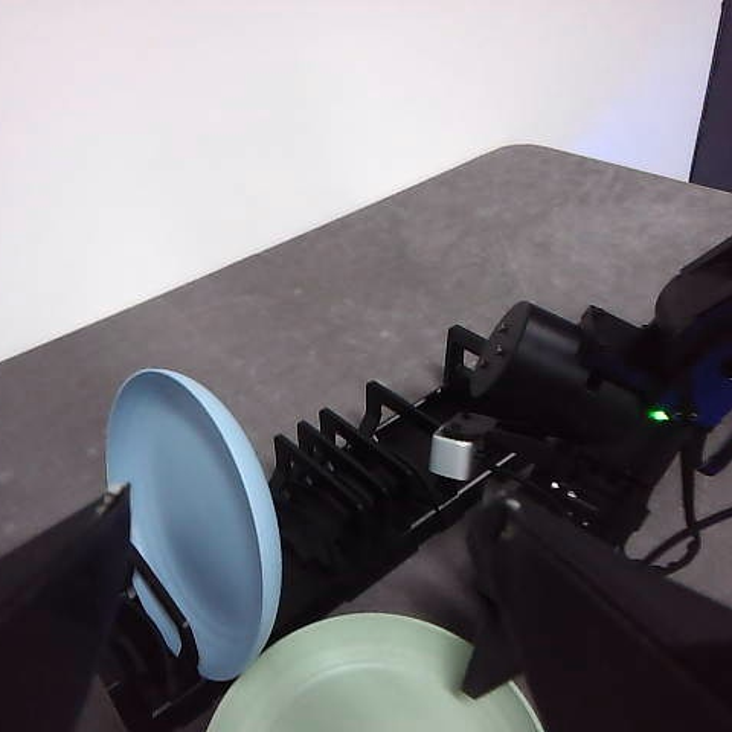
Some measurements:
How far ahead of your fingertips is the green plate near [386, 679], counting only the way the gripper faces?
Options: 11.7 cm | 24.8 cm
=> 24.8 cm
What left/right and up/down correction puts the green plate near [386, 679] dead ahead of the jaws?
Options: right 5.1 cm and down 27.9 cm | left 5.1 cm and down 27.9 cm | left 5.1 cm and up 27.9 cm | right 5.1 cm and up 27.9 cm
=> right 5.1 cm and down 27.9 cm
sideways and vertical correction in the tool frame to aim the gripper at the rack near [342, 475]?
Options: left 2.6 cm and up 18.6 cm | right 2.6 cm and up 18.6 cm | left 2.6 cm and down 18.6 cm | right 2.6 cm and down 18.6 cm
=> right 2.6 cm and down 18.6 cm
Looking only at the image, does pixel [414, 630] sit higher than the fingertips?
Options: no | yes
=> no
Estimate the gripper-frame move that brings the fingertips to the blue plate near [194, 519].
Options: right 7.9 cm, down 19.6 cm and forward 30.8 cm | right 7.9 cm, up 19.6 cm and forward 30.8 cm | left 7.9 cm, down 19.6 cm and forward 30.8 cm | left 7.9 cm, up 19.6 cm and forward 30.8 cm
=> left 7.9 cm, down 19.6 cm and forward 30.8 cm
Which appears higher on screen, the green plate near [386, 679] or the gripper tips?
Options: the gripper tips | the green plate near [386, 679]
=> the gripper tips
